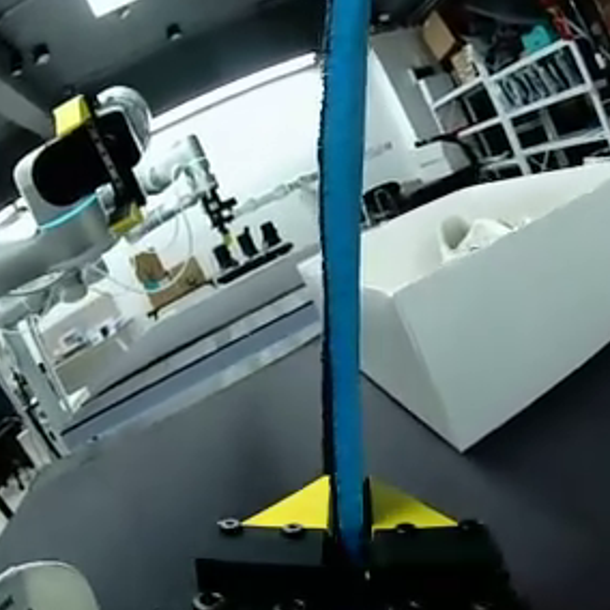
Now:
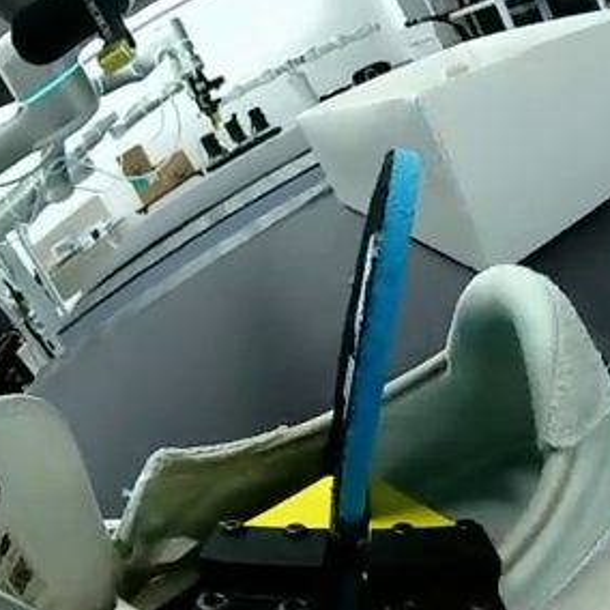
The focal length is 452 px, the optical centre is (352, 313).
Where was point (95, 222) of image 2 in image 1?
[105, 318]
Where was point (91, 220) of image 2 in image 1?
[101, 315]
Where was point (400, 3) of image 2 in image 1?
[411, 121]
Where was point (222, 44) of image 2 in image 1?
[241, 153]
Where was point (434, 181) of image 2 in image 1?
[408, 363]
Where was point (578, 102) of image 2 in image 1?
[553, 279]
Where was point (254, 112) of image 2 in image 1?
[266, 226]
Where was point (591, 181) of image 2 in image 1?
[565, 352]
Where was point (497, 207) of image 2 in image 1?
[469, 388]
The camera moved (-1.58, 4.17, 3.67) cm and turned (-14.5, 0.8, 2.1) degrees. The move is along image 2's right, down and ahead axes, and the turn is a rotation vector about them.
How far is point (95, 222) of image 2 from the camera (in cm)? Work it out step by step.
In image 1: (105, 318)
Lens distortion: too large to triangulate
Estimated depth ≈ 396.8 cm
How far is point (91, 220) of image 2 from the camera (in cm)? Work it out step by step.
In image 1: (101, 315)
Lens distortion: too large to triangulate
Estimated depth ≈ 395.2 cm
